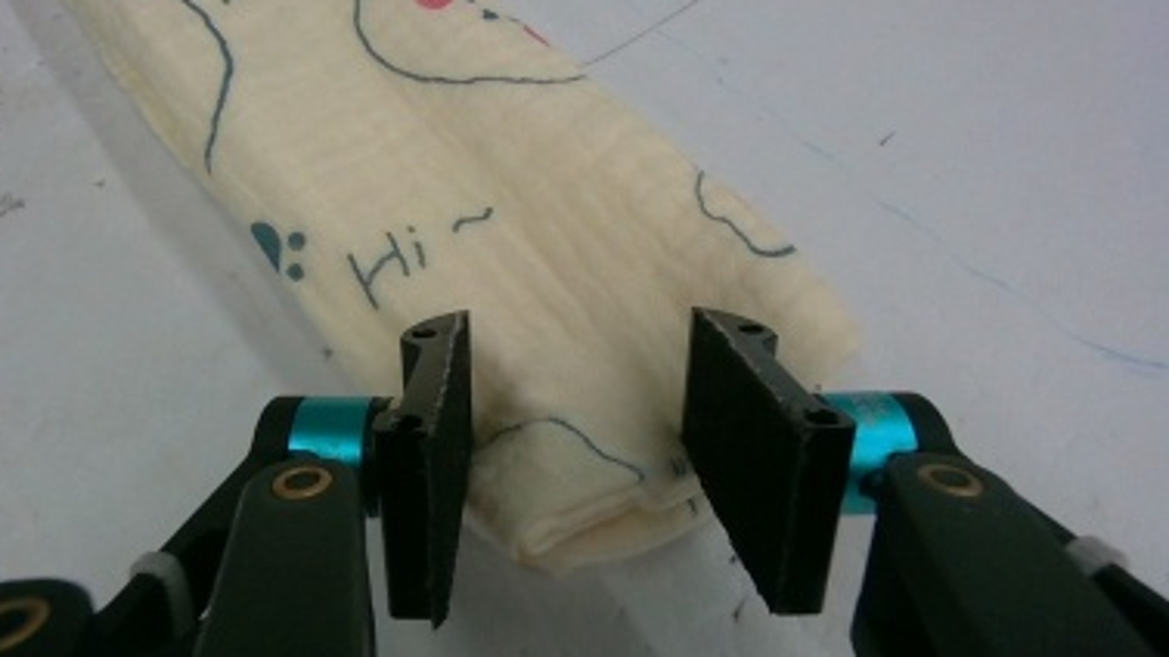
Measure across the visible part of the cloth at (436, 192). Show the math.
Actual size ≈ 6.3 cm
Endpoints: (305, 305), (579, 72)
Size in the image = sqrt((579 - 305)^2 + (305 - 72)^2) = 360 px
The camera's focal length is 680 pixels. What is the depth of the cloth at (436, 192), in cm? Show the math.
Depth = focal length * actual size / size in the image = 680 * 6.3 / 360 = 11.9 cm
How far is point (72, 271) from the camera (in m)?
0.136
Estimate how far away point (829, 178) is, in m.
0.135
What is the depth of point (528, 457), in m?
0.093
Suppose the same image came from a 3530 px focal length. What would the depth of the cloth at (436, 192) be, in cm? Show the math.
Depth = focal length * actual size / size in the image = 3530 * 6.3 / 360 = 61.8 cm
